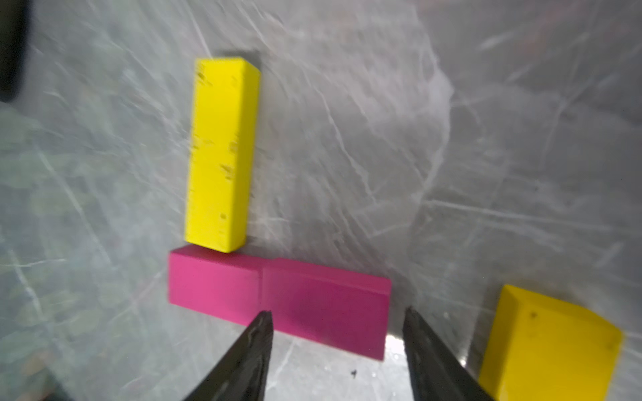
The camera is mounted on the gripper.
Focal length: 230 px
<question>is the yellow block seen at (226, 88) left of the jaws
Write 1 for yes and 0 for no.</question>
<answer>1</answer>
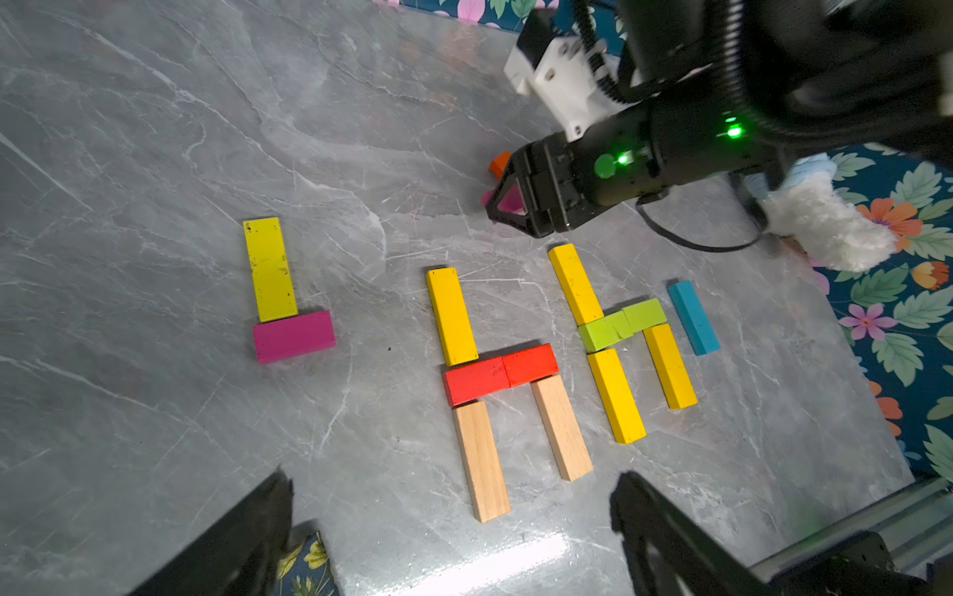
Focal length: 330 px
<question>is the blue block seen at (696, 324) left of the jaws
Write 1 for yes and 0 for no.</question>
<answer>0</answer>
